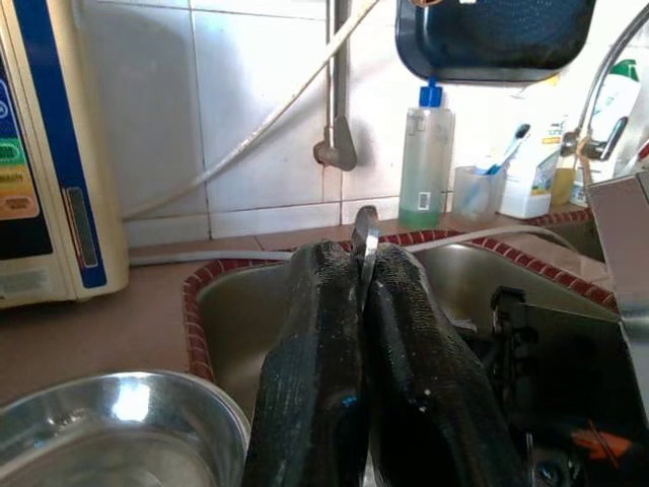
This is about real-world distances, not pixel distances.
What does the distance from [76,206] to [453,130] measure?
0.478 meters

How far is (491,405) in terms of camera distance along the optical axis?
0.190ft

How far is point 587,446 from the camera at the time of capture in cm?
11.9

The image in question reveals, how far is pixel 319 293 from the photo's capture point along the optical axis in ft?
0.235

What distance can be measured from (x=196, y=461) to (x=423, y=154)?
0.462 meters

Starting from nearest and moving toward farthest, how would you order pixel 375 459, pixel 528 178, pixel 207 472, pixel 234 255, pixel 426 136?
pixel 375 459
pixel 207 472
pixel 234 255
pixel 426 136
pixel 528 178

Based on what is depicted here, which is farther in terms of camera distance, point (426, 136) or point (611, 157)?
point (611, 157)

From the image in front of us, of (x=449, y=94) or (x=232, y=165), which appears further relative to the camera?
(x=449, y=94)

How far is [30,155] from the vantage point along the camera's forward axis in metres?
0.296

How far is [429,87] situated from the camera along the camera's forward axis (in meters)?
0.551

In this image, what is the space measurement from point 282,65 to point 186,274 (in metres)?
0.280

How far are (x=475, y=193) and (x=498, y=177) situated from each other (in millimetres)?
41

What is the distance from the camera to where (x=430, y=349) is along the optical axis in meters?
0.062

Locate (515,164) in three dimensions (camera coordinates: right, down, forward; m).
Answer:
(0.293, -0.123, 0.634)

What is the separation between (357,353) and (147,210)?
49.1cm

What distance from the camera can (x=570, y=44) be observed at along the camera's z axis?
556 millimetres

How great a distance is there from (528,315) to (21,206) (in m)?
0.344

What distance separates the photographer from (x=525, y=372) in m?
0.142

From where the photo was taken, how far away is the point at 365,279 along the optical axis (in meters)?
0.081

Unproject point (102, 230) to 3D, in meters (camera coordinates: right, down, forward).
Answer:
(-0.187, -0.011, 0.338)

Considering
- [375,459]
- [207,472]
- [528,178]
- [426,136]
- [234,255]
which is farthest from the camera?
[528,178]

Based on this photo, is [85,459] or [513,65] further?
[513,65]

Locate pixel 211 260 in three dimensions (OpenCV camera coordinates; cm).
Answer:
(-13.6, 1.9, 47.6)
